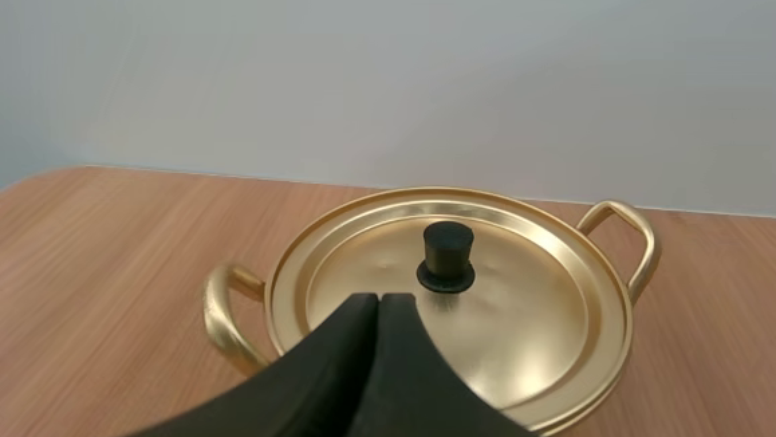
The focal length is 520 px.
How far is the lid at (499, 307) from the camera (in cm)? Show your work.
Real size ≈ 15.6 cm
Edge pixels: (293, 244), (628, 347)
Apparent size = √((628 − 293)² + (347 − 244)²) = 350 px
Depth = focal length × real size ÷ apparent size = 520 × 15.6 ÷ 350 = 23.2 cm
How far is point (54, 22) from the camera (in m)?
0.39
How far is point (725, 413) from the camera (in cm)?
27.0
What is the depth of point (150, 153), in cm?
44.3
